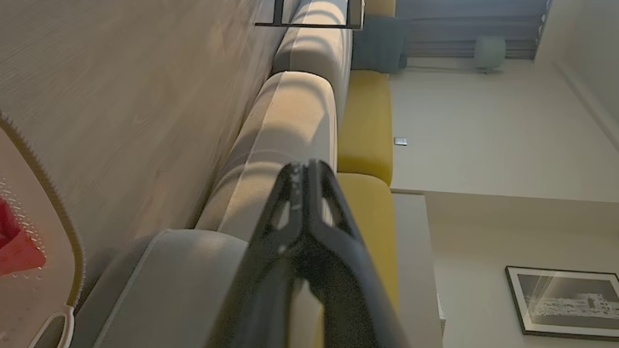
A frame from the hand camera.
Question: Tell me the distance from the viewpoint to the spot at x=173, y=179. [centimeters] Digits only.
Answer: 108

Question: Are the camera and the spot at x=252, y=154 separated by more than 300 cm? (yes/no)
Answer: no

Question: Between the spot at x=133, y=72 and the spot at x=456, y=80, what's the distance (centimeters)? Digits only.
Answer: 368

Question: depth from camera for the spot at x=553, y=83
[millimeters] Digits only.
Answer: 3932

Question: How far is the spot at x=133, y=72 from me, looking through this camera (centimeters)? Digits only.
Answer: 85

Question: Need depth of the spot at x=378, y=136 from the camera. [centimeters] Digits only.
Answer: 248

